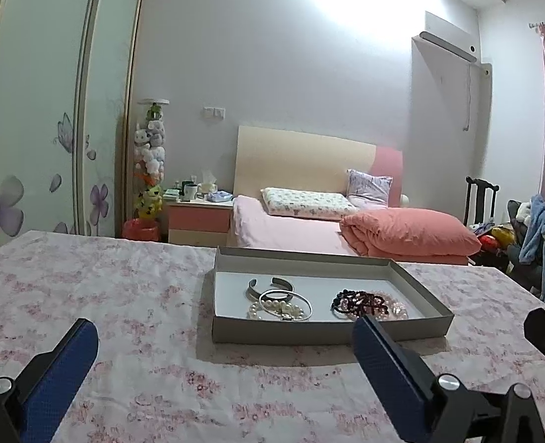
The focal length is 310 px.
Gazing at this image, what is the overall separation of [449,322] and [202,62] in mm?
2378

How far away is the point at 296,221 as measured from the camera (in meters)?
1.94

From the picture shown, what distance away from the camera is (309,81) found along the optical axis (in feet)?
7.60

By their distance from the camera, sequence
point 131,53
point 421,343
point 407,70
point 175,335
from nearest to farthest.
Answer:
point 175,335 → point 421,343 → point 131,53 → point 407,70

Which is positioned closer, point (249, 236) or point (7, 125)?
point (7, 125)

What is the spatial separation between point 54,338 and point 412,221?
5.080ft

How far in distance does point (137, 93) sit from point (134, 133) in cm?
34.3

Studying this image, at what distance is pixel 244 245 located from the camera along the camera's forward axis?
1557mm

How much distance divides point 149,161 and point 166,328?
1.98 meters

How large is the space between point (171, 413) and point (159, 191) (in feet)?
6.95

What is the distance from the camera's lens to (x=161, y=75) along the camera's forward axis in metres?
2.10

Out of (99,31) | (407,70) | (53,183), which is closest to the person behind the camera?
(53,183)

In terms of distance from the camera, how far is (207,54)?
6.959 ft

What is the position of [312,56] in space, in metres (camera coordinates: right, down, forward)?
(0.375, -1.354, 2.267)

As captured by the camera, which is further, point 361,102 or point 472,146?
point 472,146

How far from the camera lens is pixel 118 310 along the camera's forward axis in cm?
32.5

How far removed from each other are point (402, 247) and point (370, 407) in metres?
1.25

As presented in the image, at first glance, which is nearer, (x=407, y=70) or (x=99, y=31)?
(x=99, y=31)

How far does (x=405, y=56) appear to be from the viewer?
239.2 centimetres

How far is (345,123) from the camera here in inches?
96.61

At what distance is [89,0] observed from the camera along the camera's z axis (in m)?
1.10

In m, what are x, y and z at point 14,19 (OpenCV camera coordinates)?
(-0.846, -0.732, 0.588)

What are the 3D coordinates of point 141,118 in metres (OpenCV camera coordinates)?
(-0.951, -0.784, 2.044)
